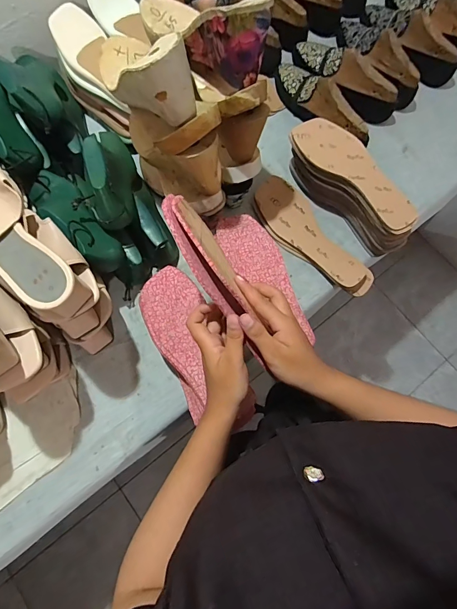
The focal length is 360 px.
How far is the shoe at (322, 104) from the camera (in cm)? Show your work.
Opposite edges: (275, 88), (366, 124)
Actual size across the line of sight ~ 18.8 cm
Size in pixels = sqrt((366 - 275)**2 + (124 - 88)**2) = 98 px
Distance = focal length * actual size / size in pixels = 360 * 18.8 / 98 = 69.1 cm
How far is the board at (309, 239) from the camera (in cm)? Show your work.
Opposite edges: (259, 184), (360, 296)
Actual size across the line of sight ~ 27.2 cm
Size in pixels = sqrt((360 - 259)**2 + (296 - 184)**2) = 151 px
Distance = focal length * actual size / size in pixels = 360 * 27.2 / 151 = 64.8 cm
